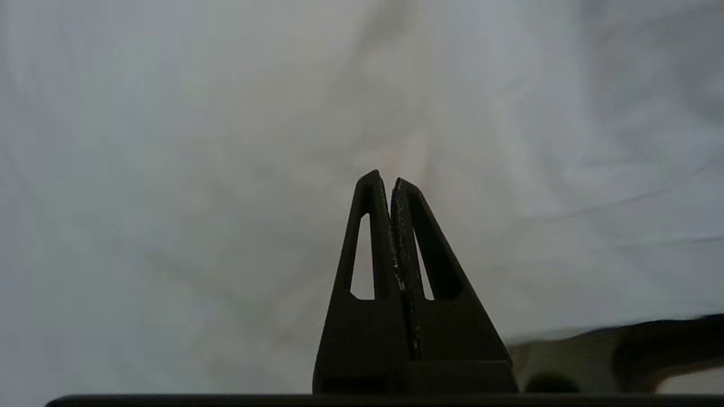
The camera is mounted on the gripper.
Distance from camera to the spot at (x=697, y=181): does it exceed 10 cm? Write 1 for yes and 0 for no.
1
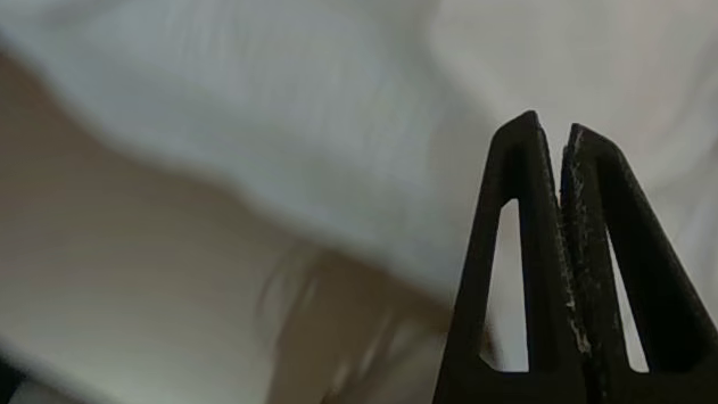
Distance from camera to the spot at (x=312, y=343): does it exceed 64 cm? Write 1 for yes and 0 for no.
1
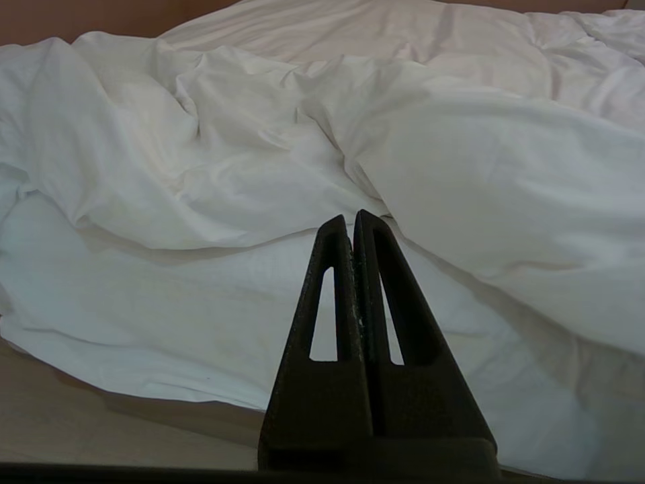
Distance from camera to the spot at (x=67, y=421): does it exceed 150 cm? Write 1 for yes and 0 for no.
0
